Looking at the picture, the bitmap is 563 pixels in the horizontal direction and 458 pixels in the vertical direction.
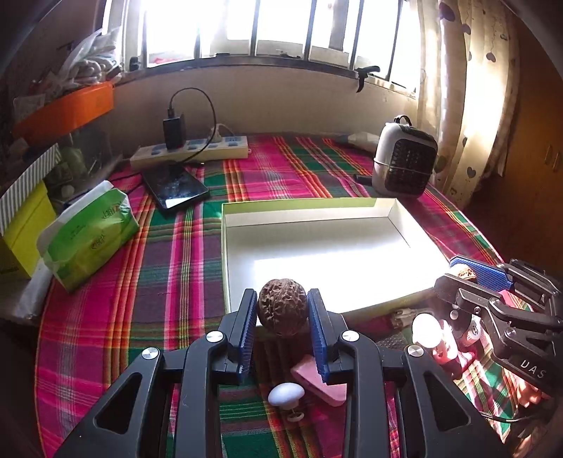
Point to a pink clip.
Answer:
[316, 382]

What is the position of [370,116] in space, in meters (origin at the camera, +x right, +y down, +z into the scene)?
(0.277, -0.382, 0.555)

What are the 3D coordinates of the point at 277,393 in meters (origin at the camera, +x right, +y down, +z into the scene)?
(-0.002, 0.103, 0.119)

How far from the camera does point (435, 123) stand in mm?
422

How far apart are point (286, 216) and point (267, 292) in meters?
0.167

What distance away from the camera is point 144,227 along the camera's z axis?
9.73 inches

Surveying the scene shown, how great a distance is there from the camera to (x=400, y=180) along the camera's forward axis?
32.5 centimetres

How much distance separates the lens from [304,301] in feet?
0.362

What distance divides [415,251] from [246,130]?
0.492 metres

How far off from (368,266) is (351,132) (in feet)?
1.698

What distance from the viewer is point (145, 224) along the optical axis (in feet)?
0.822

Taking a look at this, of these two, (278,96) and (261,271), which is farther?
(278,96)

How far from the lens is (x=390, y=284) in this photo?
0.216m

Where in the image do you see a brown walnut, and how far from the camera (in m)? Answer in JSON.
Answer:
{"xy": [282, 311], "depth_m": 0.103}

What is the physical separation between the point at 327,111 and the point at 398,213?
1.347ft

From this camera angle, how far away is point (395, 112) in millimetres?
554

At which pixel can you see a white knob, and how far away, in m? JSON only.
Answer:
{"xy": [286, 394], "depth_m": 0.117}

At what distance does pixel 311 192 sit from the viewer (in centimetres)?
33.6

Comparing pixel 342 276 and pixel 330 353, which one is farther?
pixel 342 276

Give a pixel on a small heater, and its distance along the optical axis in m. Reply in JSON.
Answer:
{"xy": [404, 158], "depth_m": 0.300}

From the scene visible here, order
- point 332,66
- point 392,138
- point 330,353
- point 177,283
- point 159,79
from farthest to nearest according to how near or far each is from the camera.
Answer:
point 332,66
point 159,79
point 392,138
point 177,283
point 330,353
